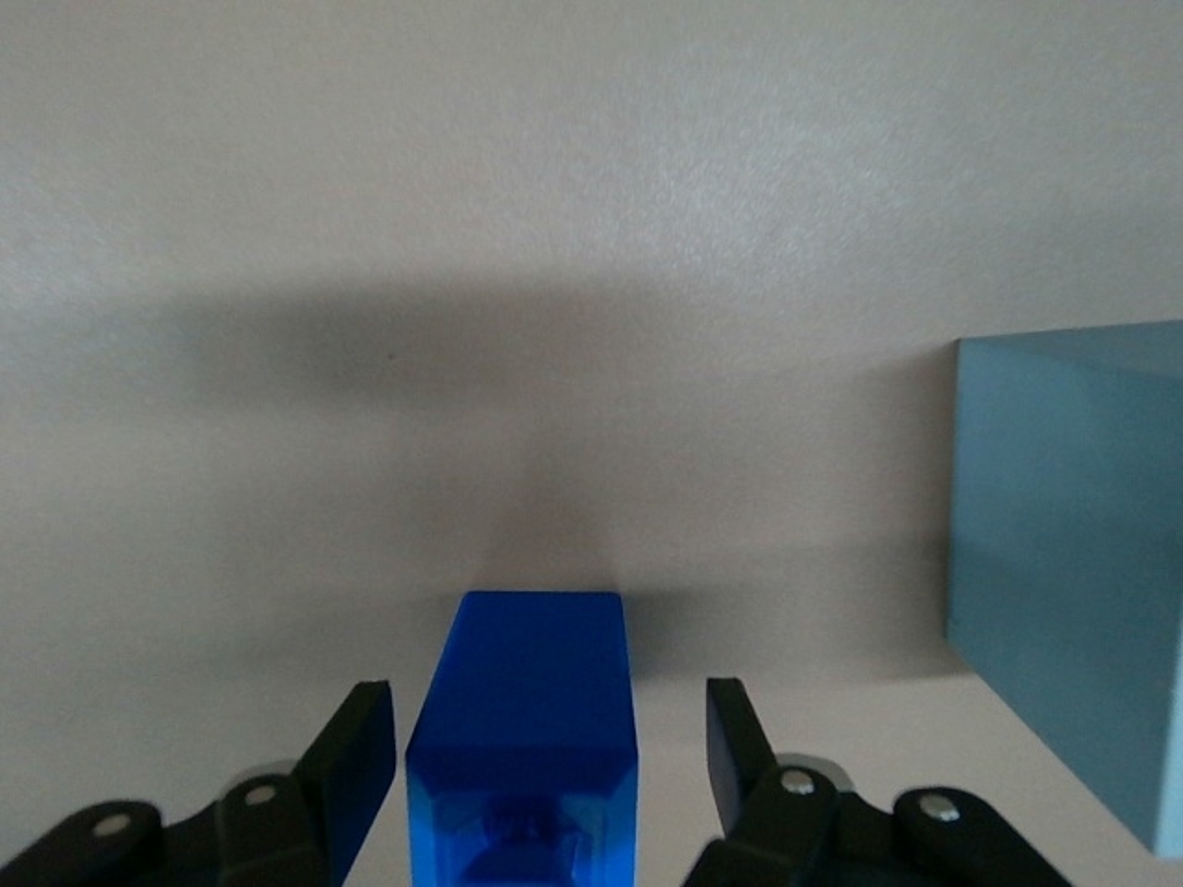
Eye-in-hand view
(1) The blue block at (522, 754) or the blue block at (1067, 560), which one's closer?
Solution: That's the blue block at (522, 754).
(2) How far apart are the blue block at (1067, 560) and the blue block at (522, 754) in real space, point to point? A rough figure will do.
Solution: Somewhere around 116 millimeters.
